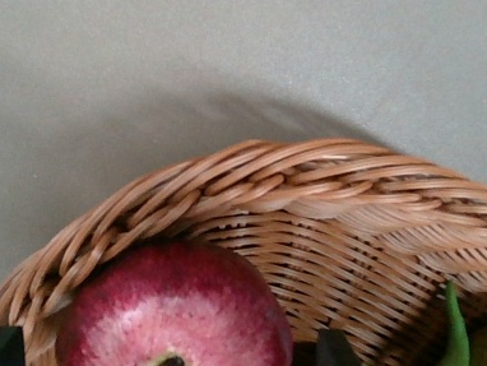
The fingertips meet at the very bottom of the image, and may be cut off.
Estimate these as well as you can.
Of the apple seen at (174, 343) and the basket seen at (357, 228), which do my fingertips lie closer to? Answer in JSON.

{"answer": "apple"}

